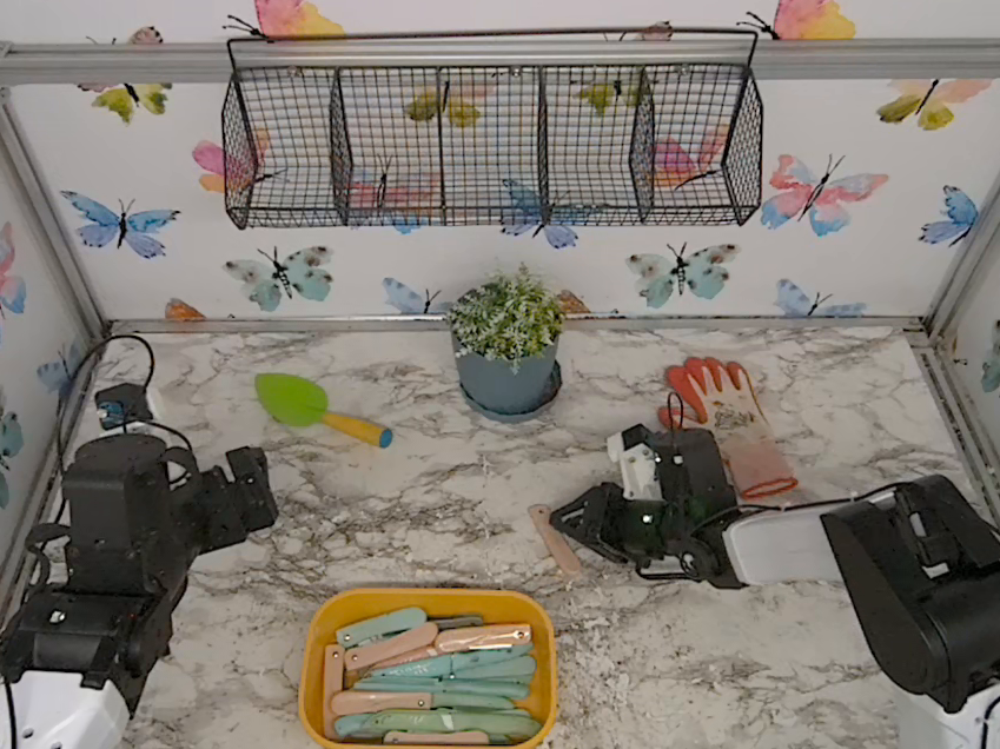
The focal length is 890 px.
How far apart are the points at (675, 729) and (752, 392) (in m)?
0.452
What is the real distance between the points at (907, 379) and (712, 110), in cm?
47.3
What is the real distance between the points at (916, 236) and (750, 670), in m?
0.633
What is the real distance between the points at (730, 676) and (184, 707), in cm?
55.9
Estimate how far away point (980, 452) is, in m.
1.151
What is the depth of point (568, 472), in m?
1.084
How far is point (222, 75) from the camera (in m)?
0.939
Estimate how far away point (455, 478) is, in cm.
107.4
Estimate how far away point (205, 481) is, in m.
0.681
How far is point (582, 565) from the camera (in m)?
0.991
